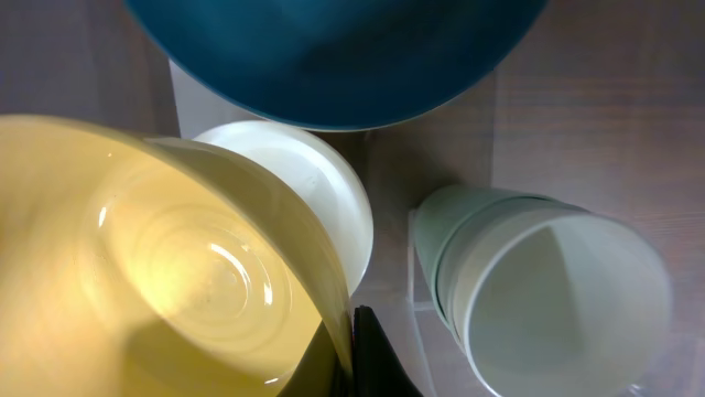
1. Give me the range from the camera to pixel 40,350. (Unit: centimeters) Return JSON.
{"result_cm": 11.7}
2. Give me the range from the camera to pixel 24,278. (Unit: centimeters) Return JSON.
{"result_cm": 11.5}
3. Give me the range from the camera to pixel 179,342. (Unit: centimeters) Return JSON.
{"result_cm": 13.6}
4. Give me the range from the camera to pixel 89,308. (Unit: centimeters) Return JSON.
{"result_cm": 12.7}
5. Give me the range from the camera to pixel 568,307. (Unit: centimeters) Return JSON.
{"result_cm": 15.3}
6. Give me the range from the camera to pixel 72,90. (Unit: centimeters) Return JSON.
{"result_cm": 22.0}
